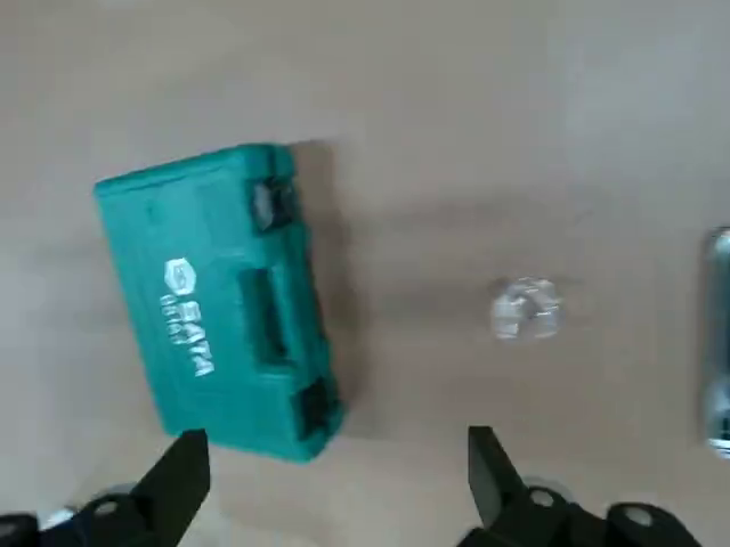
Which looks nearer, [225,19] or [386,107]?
[386,107]

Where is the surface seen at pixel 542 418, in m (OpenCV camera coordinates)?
(0.181, 0.147, 0.451)

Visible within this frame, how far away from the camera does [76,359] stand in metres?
0.795

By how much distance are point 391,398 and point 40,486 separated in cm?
97.8

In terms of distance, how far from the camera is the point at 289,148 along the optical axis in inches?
19.25

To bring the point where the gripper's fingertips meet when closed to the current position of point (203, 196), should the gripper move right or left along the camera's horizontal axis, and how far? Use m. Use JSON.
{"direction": "left", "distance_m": 0.155}

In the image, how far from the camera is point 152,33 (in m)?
0.526

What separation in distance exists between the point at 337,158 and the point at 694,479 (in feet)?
1.514

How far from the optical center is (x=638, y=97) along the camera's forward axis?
0.345 m

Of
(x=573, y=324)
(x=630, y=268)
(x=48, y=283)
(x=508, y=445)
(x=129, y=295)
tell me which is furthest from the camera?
(x=48, y=283)

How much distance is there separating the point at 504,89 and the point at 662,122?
0.126 m

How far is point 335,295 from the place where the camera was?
20.38 inches

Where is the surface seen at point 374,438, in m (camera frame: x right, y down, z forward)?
(0.010, 0.204, 0.551)

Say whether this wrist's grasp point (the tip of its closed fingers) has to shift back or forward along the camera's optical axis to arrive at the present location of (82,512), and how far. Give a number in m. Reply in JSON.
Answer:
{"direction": "back", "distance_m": 0.063}

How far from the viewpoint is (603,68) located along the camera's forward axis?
350 mm

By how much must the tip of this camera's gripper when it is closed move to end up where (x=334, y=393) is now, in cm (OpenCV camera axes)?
(-3.0, 8.9, 37.9)

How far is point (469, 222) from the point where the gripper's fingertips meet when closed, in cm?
31.2

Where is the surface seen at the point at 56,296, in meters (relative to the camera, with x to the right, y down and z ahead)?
(-0.544, 0.038, 0.768)

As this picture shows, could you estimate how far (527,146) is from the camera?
389mm

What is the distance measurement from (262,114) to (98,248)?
1.246 feet

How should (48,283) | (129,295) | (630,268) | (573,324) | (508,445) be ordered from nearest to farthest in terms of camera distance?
1. (630,268)
2. (573,324)
3. (508,445)
4. (129,295)
5. (48,283)

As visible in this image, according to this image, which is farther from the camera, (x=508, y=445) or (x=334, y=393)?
(x=334, y=393)

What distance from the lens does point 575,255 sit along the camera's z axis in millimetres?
396

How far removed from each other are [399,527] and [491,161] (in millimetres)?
473

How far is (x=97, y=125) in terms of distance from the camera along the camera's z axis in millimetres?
607

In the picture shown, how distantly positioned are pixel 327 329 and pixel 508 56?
34.4 cm

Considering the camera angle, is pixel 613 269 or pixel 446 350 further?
pixel 446 350
